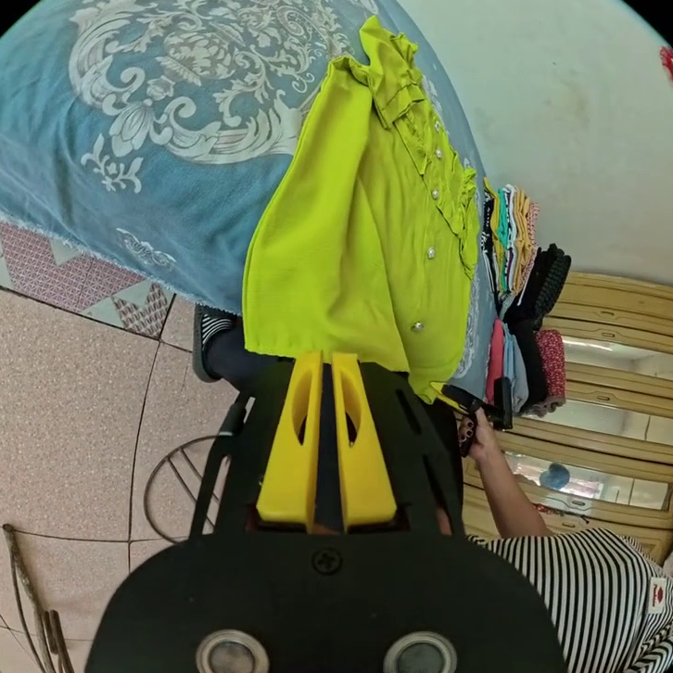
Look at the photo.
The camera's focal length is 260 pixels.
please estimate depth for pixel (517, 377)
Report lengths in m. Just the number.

1.47

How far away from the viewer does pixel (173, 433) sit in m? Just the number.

0.87

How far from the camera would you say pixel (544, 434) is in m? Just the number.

1.64

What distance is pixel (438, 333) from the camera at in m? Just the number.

0.66

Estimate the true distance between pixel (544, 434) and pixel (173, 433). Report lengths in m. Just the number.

2.53

